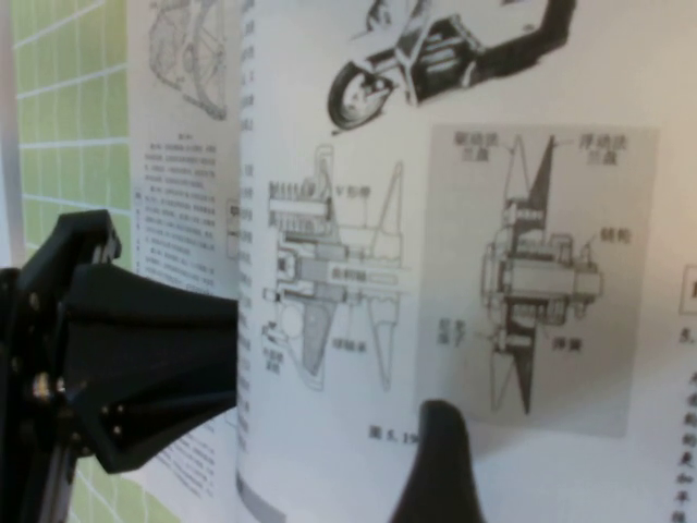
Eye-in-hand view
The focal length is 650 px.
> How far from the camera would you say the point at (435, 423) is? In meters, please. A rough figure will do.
Its depth is about 0.11 metres.
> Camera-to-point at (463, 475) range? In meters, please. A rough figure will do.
Maybe 0.09 metres.
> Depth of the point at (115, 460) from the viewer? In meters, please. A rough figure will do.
Around 0.20 metres.
